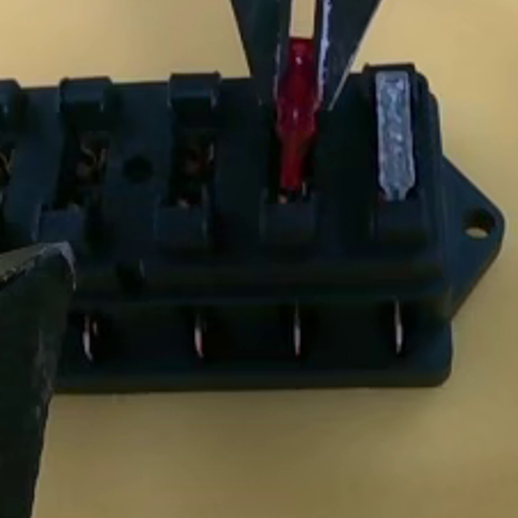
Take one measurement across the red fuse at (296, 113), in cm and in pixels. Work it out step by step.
True size ~ 2.2 cm
Endpoints: (292, 194), (301, 38)
Size in the image = sqrt((301 - 292)**2 + (194 - 38)**2) = 156 px
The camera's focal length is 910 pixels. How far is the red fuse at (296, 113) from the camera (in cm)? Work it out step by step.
Distance = focal length * true size / size in the image = 910 * 2.2 / 156 = 12.8 cm
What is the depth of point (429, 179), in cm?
12.7
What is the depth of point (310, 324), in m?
0.14
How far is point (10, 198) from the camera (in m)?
0.14
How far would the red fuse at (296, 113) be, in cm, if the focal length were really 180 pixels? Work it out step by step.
Distance = focal length * true size / size in the image = 180 * 2.2 / 156 = 2.5 cm
